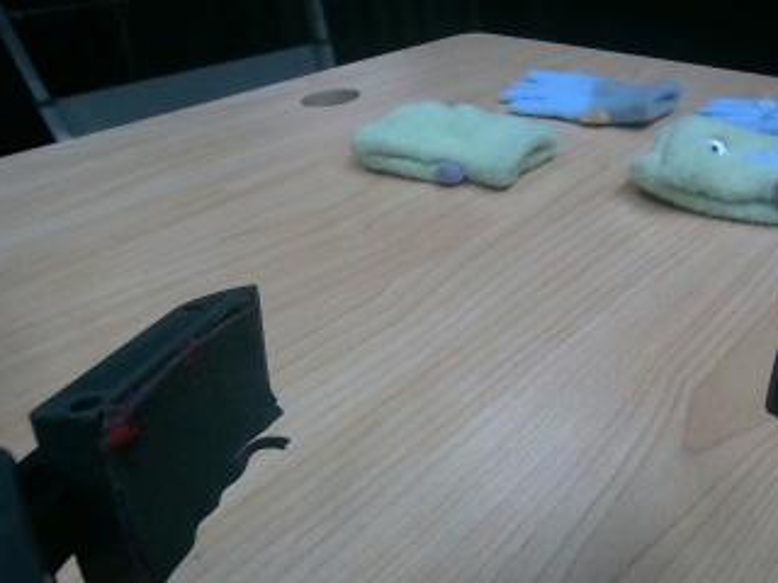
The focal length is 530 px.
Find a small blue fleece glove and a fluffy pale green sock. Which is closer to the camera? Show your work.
Small blue fleece glove: at (582, 98), depth ≈ 37.6 cm
Fluffy pale green sock: at (742, 176), depth ≈ 24.5 cm
Comparison: 24.5 < 37.6
Answer: fluffy pale green sock
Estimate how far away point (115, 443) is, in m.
0.058
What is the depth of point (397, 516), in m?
0.139
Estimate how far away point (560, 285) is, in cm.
21.6
